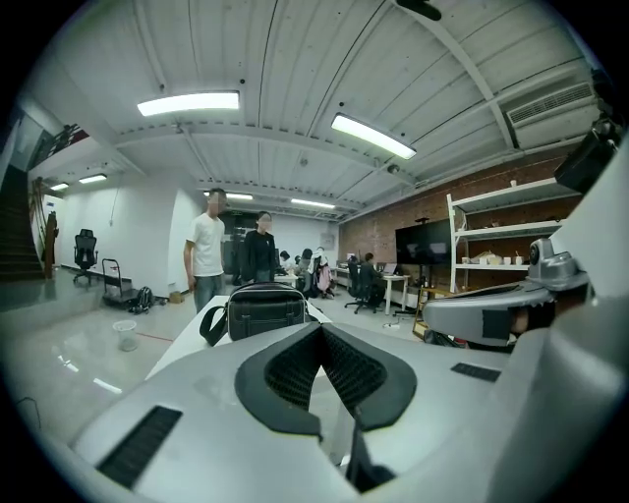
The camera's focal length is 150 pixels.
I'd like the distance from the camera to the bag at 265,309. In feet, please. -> 1.4 feet.
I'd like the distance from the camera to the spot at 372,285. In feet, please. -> 9.2 feet.
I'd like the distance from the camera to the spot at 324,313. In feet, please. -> 8.8 feet.
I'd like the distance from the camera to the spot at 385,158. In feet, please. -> 7.5 feet.
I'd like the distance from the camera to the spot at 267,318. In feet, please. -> 1.4 feet.
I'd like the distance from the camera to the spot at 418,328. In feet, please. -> 5.8 feet.
